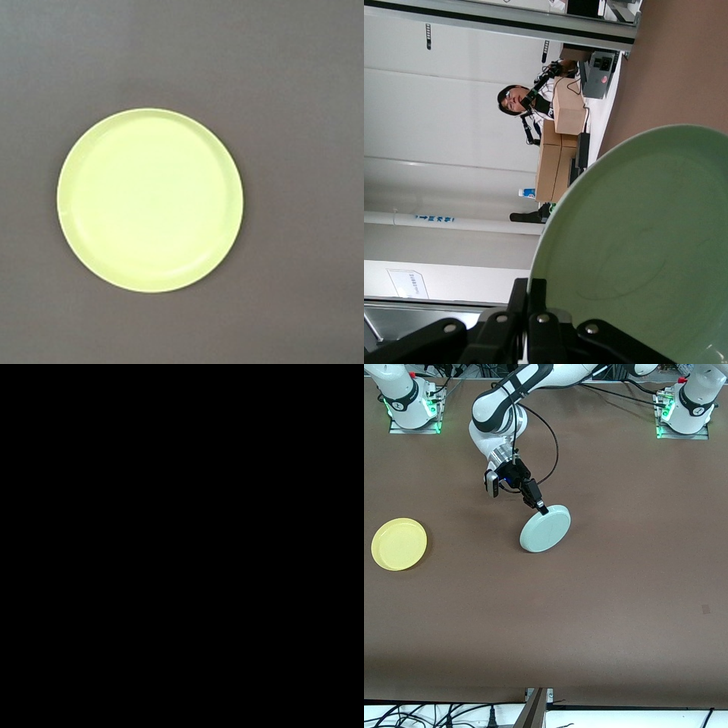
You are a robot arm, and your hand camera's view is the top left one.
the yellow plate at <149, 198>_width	18.8 centimeters
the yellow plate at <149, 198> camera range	55.0 centimeters
